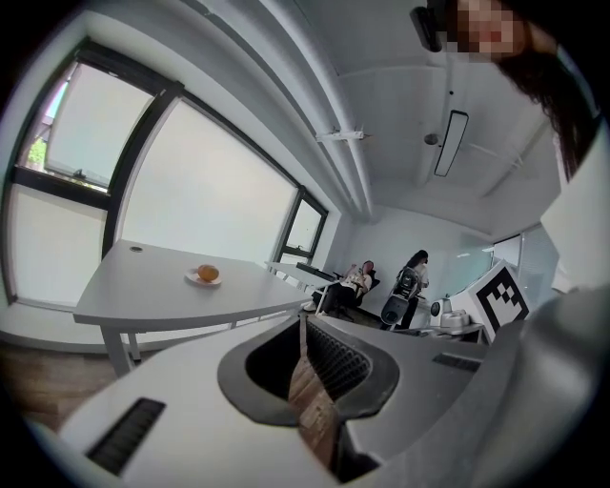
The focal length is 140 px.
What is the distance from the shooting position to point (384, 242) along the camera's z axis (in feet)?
9.598

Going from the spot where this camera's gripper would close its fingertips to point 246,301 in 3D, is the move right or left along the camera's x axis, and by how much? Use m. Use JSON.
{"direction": "left", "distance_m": 0.216}

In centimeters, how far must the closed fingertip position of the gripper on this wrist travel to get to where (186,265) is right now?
69.0

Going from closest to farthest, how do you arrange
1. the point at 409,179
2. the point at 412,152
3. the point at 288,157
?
1. the point at 288,157
2. the point at 412,152
3. the point at 409,179

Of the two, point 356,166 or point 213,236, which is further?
point 356,166

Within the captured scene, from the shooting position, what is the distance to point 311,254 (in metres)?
2.486

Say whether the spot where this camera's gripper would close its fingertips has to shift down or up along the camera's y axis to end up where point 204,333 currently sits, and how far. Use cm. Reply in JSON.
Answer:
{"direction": "down", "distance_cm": 65.1}

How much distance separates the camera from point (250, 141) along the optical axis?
41.78 inches

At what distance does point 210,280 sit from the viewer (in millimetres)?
483

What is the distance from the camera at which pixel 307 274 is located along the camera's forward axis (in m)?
1.486

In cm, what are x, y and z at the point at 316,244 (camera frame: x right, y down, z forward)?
(20.6, -0.2, 251.7)

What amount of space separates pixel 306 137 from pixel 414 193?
115.76 inches

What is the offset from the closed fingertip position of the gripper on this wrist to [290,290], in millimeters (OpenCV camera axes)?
(-90, 198, 657)

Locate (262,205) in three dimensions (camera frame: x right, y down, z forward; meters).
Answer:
(-0.454, -0.419, 1.473)

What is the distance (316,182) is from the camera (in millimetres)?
1592

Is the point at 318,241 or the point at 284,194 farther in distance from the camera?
the point at 318,241

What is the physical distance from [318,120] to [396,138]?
75.83 inches

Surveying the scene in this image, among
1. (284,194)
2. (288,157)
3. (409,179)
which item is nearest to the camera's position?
(288,157)

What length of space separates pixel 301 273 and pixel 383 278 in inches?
89.09

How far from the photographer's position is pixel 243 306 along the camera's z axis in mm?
430

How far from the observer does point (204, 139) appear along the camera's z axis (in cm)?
80.9

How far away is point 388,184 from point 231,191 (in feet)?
11.115

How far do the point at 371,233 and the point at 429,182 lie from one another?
1.901 m

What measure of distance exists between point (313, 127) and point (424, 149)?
6.741 feet

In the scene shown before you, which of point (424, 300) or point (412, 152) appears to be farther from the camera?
point (424, 300)

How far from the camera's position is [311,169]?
1433mm

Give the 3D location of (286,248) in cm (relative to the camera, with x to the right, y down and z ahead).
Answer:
(-25.7, 5.1, 195.0)
